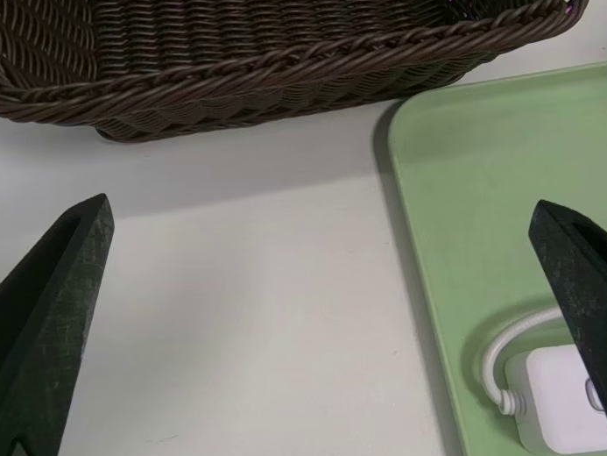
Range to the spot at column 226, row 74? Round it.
25 cm.
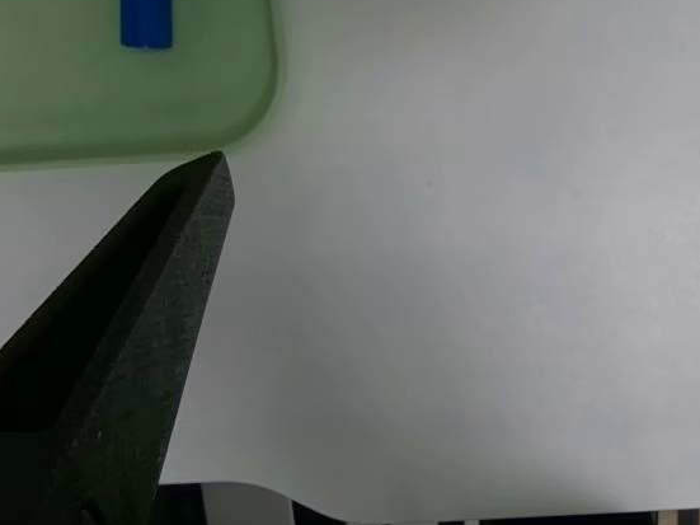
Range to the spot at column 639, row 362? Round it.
33 cm.
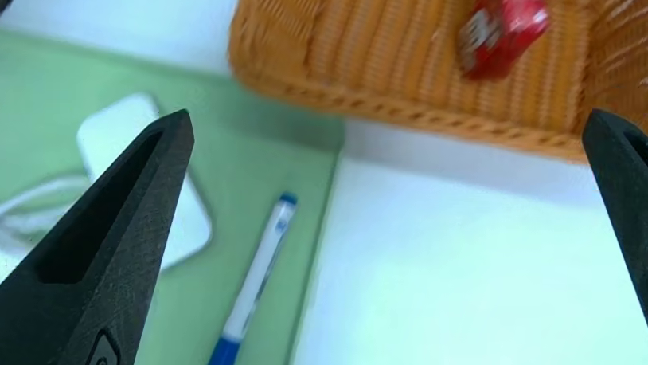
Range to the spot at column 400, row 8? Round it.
42 cm.
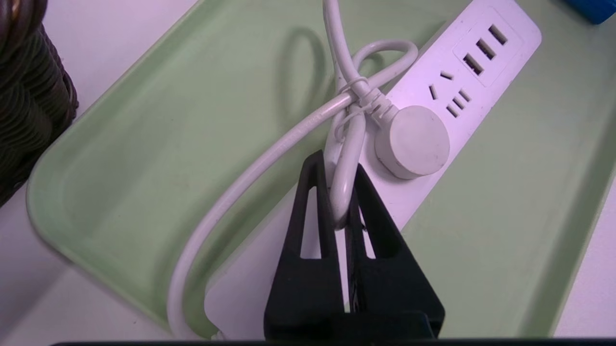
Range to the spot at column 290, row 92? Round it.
19 cm.
